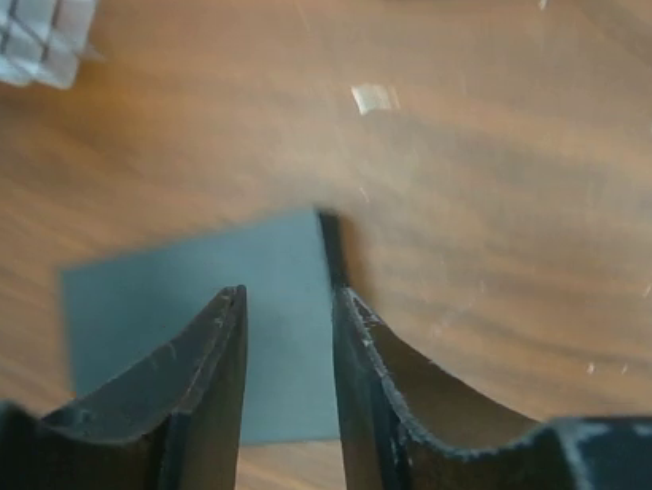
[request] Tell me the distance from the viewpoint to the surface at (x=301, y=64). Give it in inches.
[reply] The camera is 12.2 in from the surface at (x=301, y=64).
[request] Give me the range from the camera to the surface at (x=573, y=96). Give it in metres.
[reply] Looks like 0.262 m.
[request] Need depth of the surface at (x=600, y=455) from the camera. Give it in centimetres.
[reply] Roughly 3.3 cm.
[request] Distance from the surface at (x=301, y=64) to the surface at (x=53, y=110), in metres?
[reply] Looks like 0.168 m.
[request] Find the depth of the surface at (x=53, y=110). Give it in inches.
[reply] It's roughly 14.7 in from the lens.
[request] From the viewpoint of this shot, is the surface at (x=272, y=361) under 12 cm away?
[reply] No.
